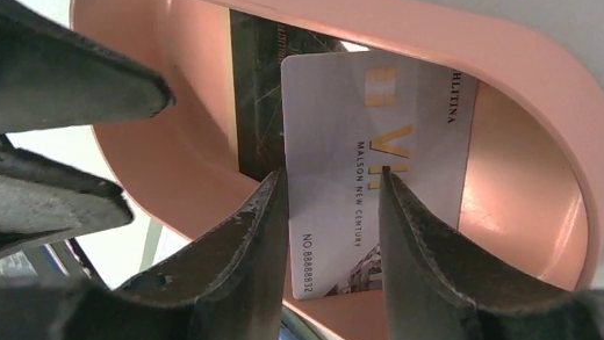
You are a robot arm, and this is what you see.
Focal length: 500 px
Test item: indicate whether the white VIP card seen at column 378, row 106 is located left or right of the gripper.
right
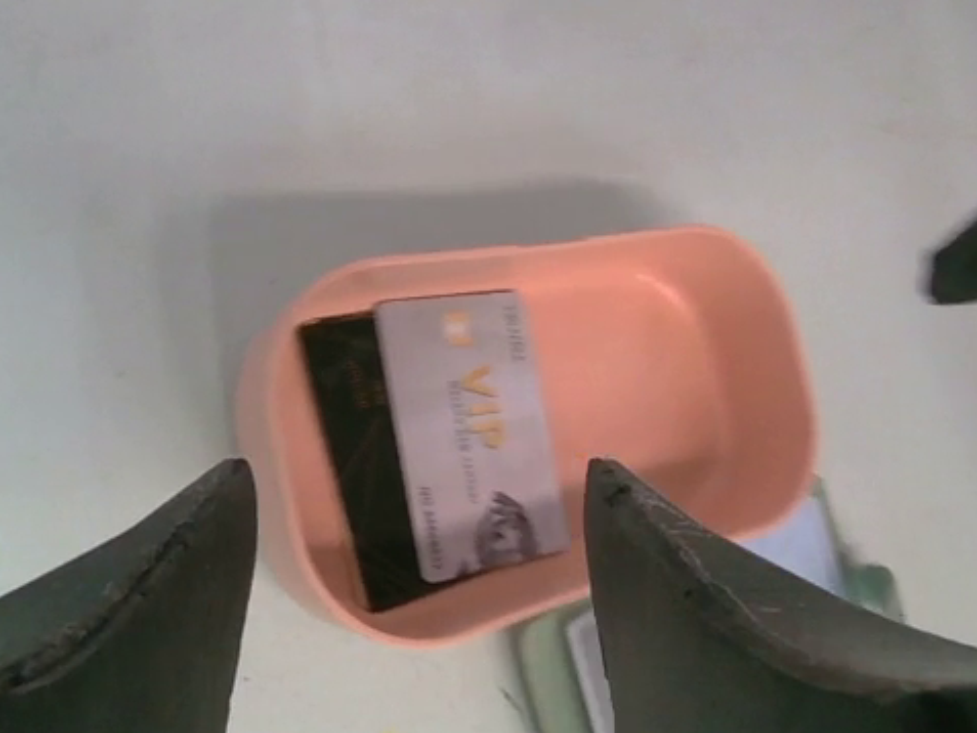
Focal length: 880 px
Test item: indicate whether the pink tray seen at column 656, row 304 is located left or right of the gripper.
right
